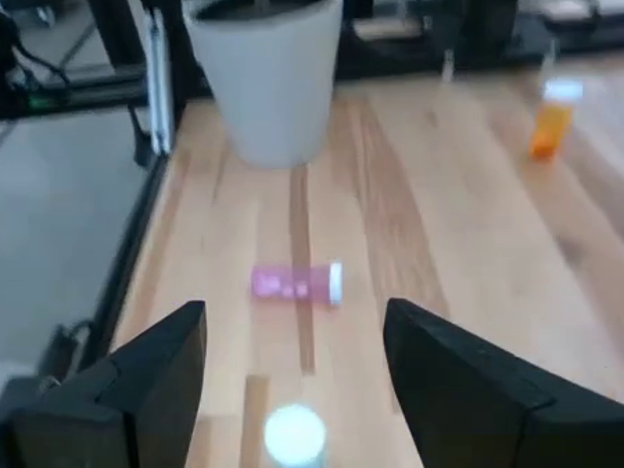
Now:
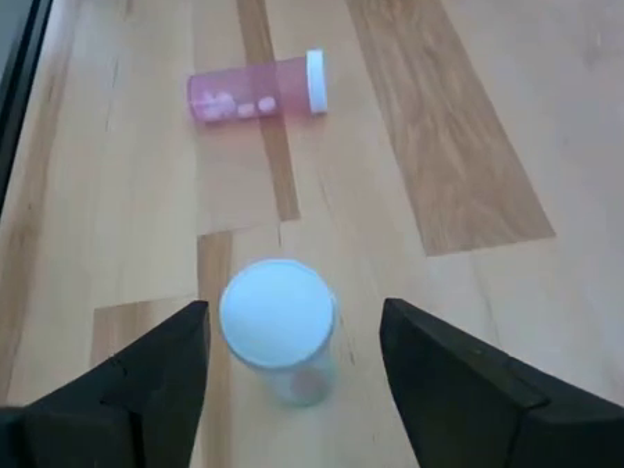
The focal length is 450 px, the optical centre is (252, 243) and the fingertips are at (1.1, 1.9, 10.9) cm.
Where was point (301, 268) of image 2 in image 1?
[312, 414]
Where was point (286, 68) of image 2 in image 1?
[316, 272]
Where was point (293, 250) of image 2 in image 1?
[308, 399]
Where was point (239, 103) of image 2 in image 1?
[283, 287]
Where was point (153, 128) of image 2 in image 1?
[223, 293]
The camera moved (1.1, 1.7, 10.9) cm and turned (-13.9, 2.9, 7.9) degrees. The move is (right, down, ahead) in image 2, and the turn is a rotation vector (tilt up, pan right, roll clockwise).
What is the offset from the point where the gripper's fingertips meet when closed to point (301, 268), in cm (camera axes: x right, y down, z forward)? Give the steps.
In image 1: (312, 414)
Lens distortion: small
With the camera's turn undone = (312, 414) rotated by (13.9, -2.9, -7.9) degrees = (300, 290)
Parallax in y = 290 − 268 = 22 px
Pixels from centre = 290 − 243 = 47 px
Depth = (focal length × move down − pixels from centre × move ahead) ÷ parallax = (450 × 1.7 − 47 × 10.9) ÷ 22 = (765 − 512.3) ÷ 22 = 252.7 ÷ 22 = 11.5 cm
Right of the camera = (x − centre x) × depth ÷ focal length = (301 − 252) × 11.5 ÷ 450 = 1.3 cm
Down from the camera = (y − centre y) × depth ÷ focal length = (268 − 243) × 11.5 ÷ 450 = 0.6 cm
Offset = (right, down, depth) − fingertips = (1.3, 0.6, 11.5) − (1.1, 1.9, 10.9) = (0.2, -1.3, 0.6) cm
Would the fingertips close on that exact spot? maybe
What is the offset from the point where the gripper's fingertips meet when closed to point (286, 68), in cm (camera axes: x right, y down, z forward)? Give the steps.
In image 1: (316, 272)
Lens distortion: small
With the camera's turn undone = (316, 272) rotated by (13.9, -2.9, -7.9) degrees = (290, 155)
Parallax in y = 155 − 68 = 87 px
Pixels from centre = 155 − 243 = -88 px
Depth = (focal length × move down − pixels from centre × move ahead) ÷ parallax = (450 × 1.7 − (-88) × 10.9) ÷ 87 = (765 − (-959.2)) ÷ 87 = 1724.2 ÷ 87 = 19.8 cm
Right of the camera = (x − centre x) × depth ÷ focal length = (286 − 252) × 19.8 ÷ 450 = 1.5 cm
Down from the camera = (y − centre y) × depth ÷ focal length = (68 − 243) × 19.8 ÷ 450 = -7.7 cm
Offset = (right, down, depth) − fingertips = (1.5, -7.7, 19.8) − (1.1, 1.9, 10.9) = (0.4, -9.6, 8.9) cm
Would the fingertips close on that exact spot? no
